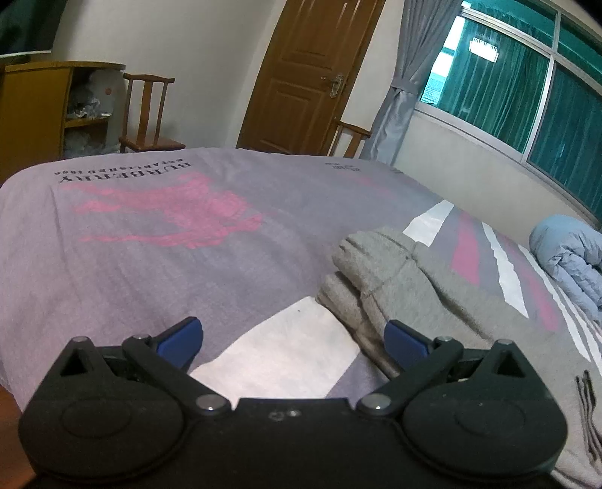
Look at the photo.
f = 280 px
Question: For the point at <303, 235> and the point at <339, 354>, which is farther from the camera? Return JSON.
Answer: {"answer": "point at <303, 235>"}

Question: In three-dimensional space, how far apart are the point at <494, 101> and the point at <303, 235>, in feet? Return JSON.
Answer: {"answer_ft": 6.0}

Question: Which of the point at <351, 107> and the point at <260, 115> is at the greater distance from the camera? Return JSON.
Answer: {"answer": "point at <260, 115>"}

